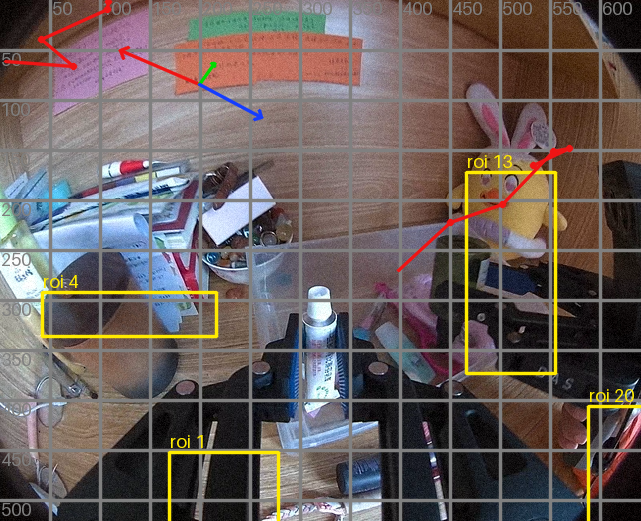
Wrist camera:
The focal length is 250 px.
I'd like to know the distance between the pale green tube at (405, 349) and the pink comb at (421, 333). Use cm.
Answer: 3.1 cm
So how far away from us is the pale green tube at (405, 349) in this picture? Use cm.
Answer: 20.5 cm
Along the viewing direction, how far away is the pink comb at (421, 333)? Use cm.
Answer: 22.4 cm
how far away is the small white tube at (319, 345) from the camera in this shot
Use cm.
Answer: 10.6 cm
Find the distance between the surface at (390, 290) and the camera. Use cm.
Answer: 26.3 cm
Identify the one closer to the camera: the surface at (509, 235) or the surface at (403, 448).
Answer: the surface at (403, 448)
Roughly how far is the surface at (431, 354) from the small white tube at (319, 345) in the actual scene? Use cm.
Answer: 15.7 cm
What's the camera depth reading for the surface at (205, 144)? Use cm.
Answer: 23.6 cm
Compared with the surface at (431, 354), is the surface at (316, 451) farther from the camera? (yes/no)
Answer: no
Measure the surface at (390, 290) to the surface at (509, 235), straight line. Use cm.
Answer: 18.5 cm
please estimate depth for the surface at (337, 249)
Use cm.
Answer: 23.5 cm
